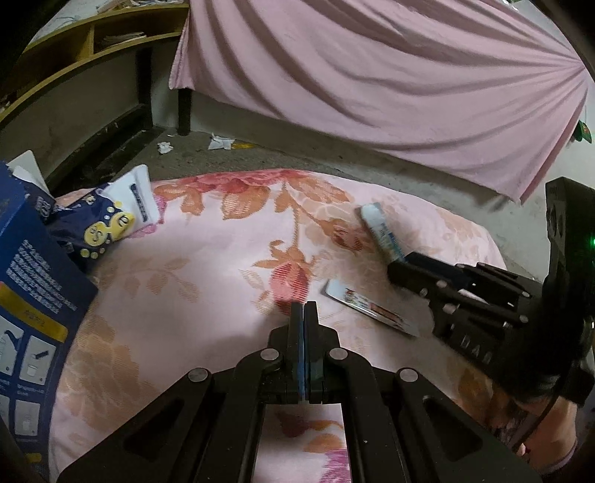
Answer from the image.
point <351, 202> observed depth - 18 centimetres.
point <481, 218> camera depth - 102 centimetres.
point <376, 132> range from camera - 76 centimetres.
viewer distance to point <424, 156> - 80 centimetres.
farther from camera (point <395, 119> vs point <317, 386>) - Point <395, 119>.
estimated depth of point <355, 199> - 19 centimetres.
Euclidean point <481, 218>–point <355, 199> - 133 centimetres.
